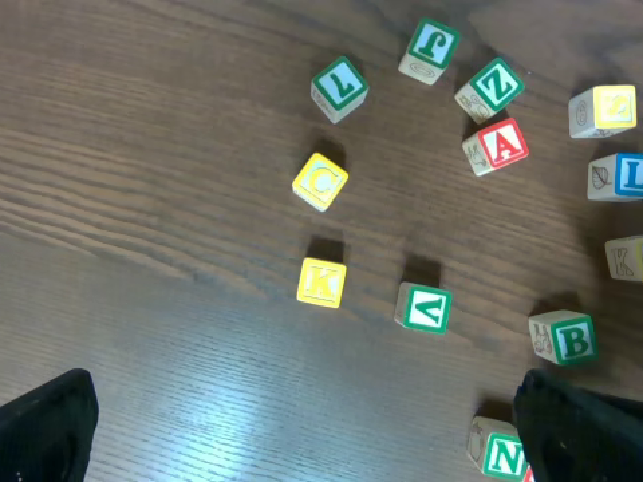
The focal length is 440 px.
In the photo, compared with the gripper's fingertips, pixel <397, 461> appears lower.
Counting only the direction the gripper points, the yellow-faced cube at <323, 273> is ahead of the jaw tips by 0.191 m.
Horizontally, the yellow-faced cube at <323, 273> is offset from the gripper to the right.
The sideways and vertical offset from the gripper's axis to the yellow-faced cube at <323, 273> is 0.015 m to the right and 0.081 m down.
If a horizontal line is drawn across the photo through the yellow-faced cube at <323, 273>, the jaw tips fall below it.
